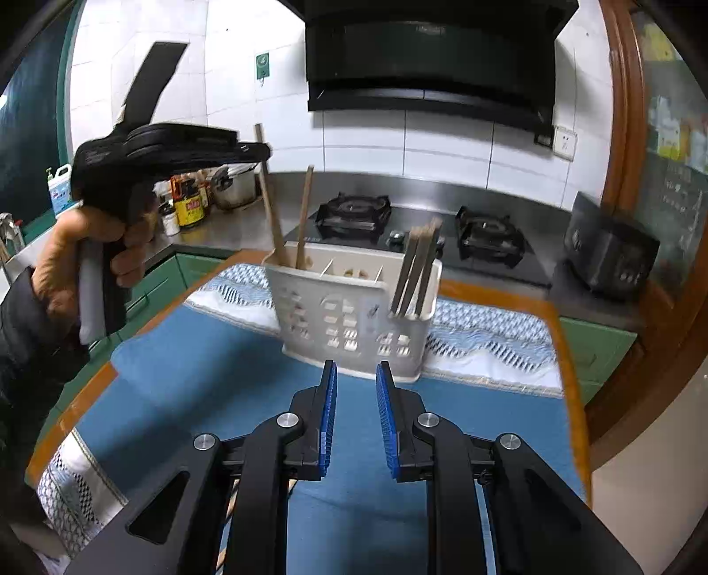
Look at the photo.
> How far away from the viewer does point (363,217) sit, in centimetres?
80.9 cm
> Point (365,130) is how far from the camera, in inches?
35.3 in
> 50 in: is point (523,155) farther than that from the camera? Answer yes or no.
No
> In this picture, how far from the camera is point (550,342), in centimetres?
36.5 cm
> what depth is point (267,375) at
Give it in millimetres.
342 mm
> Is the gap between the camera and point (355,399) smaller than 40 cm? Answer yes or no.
Yes
